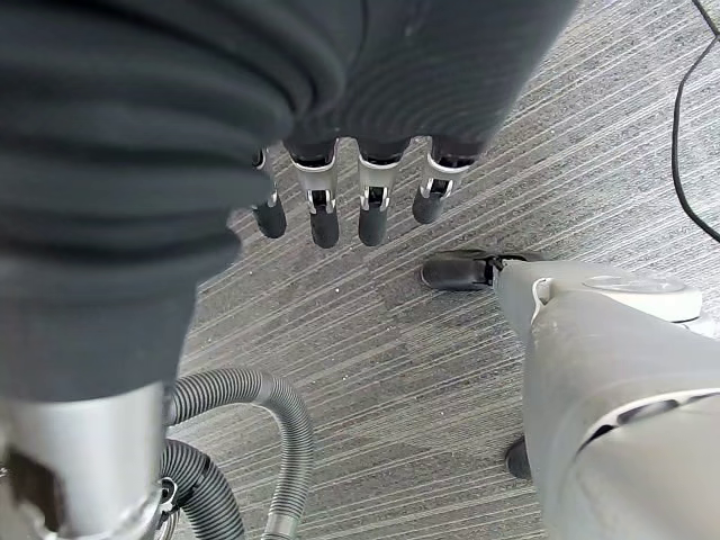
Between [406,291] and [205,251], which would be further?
[406,291]

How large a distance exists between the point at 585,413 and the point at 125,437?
0.477ft

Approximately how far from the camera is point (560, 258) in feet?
1.806

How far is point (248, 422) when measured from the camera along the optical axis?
76.4 centimetres

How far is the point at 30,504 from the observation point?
71 millimetres

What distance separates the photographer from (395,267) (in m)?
0.627

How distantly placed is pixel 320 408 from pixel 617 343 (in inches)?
24.36

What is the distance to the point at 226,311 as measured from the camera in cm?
74.0

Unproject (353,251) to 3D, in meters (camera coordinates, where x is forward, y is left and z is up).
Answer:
(0.645, -0.019, 0.068)

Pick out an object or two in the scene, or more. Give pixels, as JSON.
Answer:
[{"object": "grey ribbed hose", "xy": [297, 442]}]

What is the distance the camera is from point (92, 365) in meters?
0.060

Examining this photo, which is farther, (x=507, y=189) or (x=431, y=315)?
(x=431, y=315)

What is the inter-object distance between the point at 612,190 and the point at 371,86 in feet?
1.961

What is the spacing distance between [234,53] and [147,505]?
10.9 cm

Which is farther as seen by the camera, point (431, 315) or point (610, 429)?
point (431, 315)

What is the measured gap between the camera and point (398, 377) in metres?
0.658

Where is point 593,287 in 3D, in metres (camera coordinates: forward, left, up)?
(0.262, -0.183, 0.001)

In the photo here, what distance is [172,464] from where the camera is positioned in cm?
31.5
